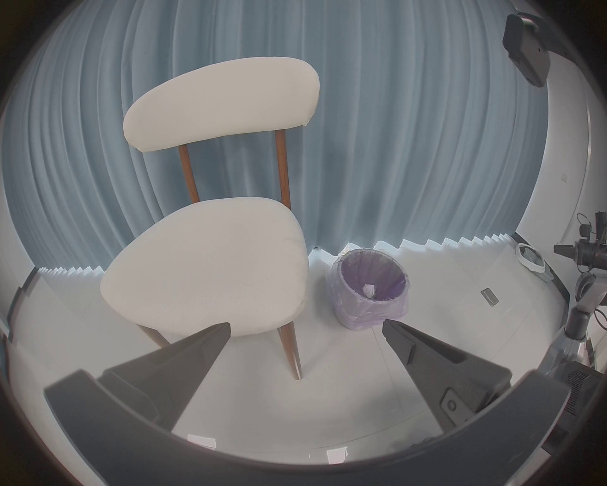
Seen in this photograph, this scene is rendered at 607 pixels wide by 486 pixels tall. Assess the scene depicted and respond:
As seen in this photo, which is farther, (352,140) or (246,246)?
(352,140)

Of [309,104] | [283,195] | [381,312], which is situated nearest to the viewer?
[309,104]

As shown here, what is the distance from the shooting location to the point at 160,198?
52.8 cm

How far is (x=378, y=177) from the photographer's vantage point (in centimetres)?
66.7

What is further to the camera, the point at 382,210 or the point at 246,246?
the point at 382,210

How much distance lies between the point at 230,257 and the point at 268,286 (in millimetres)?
95

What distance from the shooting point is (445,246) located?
0.986m

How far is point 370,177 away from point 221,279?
2.350ft

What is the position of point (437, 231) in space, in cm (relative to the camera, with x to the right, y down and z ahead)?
(89.9, -8.1, 91.8)

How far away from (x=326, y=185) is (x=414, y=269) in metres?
0.697

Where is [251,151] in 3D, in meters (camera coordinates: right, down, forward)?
(-0.178, -0.312, 0.494)

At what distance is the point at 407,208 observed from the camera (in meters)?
0.786

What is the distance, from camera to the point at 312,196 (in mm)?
683

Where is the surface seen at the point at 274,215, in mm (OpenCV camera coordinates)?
(-67, -63, 364)

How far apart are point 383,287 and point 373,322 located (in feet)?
0.596

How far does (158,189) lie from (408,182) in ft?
3.740

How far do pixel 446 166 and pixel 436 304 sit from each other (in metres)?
0.703

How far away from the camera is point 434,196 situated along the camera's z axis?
0.754m

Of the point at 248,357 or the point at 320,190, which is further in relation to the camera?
the point at 320,190

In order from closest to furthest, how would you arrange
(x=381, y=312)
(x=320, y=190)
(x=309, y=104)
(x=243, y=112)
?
(x=309, y=104) < (x=243, y=112) < (x=381, y=312) < (x=320, y=190)

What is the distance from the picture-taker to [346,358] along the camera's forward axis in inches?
20.10

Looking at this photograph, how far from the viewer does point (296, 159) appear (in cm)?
55.5

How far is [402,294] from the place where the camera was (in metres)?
0.431
